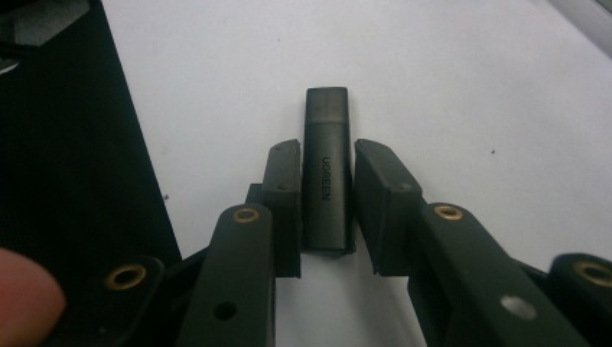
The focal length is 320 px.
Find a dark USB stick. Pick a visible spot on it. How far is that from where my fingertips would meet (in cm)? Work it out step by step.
Where the fingertips would meet: pixel (330, 191), depth: about 11.2 cm
Dark USB stick: pixel (326, 123), depth: about 10.2 cm
Forward = object depth - fingertip depth = 10.2 - 11.2 = -1.0 cm
Right of the fingertips: about -0.2 cm
Down from the fingertips: about -2.3 cm
Total distance = sqrt(forward^2 + right^2 + down^2) = sqrt((-1.0)^2 + (-0.2)^2 + (-2.3)^2) = 2.5 cm
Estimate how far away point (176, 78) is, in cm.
13.8
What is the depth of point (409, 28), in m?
0.133
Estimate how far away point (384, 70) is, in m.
0.127
